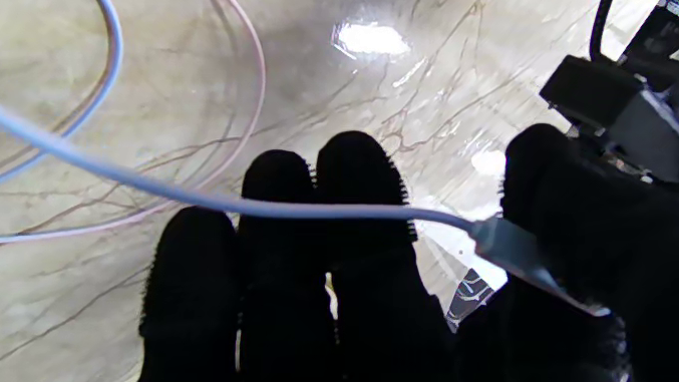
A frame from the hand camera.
Question: What's the camera's distance to point (x=443, y=103)? Measure in cm.
Answer: 39.4cm

Question: What's the camera's distance to point (x=121, y=244)? Measure in cm.
Answer: 25.0cm

Question: What's the camera's distance to point (x=669, y=183)? Measure in cm.
Answer: 17.6cm

